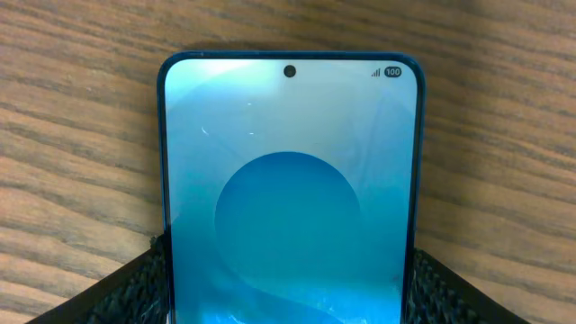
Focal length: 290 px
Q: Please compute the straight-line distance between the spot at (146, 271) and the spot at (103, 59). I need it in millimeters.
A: 66 mm
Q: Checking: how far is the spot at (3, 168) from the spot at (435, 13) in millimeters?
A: 146 mm
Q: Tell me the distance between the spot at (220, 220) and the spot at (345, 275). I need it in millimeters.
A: 41 mm
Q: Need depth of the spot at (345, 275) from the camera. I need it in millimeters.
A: 88 mm
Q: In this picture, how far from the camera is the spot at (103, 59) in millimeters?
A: 90 mm
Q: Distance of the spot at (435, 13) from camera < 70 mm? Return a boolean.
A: False
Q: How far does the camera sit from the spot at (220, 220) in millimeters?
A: 86 mm
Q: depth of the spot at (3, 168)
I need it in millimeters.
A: 95 mm
